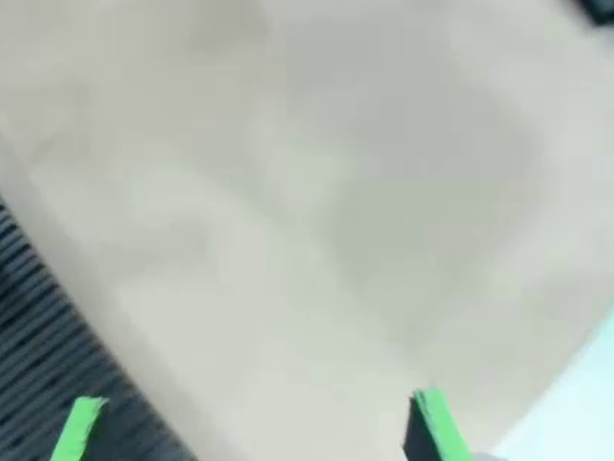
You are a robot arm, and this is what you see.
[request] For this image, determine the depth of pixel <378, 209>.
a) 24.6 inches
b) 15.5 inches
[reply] b
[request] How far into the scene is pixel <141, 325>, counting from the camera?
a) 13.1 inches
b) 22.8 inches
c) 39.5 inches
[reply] a
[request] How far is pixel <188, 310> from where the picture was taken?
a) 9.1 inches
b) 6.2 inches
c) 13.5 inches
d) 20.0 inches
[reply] c
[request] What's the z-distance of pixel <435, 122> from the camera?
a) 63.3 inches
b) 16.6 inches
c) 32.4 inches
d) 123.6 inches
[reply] b
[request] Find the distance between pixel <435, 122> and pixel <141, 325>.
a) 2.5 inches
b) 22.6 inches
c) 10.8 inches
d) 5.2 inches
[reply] c
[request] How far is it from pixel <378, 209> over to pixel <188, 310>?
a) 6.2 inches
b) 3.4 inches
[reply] a
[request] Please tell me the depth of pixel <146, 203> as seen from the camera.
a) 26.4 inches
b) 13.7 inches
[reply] b
